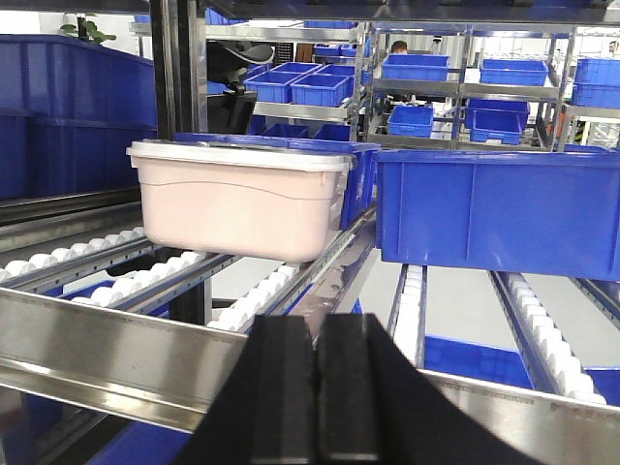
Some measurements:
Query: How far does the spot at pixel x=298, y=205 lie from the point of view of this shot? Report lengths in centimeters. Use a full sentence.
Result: From the viewpoint of this photo, the spot at pixel x=298, y=205 is 63.3 cm away.
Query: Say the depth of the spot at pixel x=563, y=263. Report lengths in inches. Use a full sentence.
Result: Relative to the camera, the spot at pixel x=563, y=263 sits at a depth of 26.3 in.
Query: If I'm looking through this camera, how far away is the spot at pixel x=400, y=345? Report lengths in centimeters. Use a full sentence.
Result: In this image, the depth of the spot at pixel x=400, y=345 is roughly 42.9 cm.
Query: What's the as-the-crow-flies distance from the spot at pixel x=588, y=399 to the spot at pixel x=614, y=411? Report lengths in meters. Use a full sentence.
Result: The segment joining the spot at pixel x=588, y=399 and the spot at pixel x=614, y=411 has a length of 0.050 m.
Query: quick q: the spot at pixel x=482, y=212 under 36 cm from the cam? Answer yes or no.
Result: No.
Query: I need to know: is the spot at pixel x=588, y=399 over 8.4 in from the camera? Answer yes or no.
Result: Yes.
